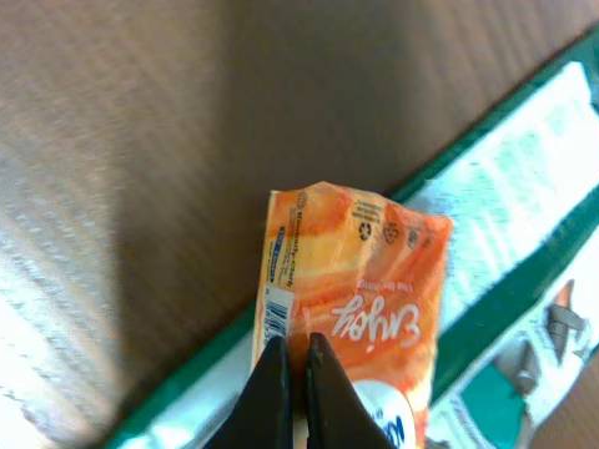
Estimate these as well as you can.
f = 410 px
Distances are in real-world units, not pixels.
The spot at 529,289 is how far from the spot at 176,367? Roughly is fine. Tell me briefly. That's roughly 6 inches.
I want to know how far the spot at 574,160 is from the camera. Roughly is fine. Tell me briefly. The camera is 7 inches from the spot at 574,160.
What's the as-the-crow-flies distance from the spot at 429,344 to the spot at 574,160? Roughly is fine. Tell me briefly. roughly 5 inches
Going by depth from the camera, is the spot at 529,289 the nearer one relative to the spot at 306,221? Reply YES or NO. NO
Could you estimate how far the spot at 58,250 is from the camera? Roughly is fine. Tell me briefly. Looks like 4 inches.
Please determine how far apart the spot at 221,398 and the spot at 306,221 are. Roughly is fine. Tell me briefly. ~2 inches
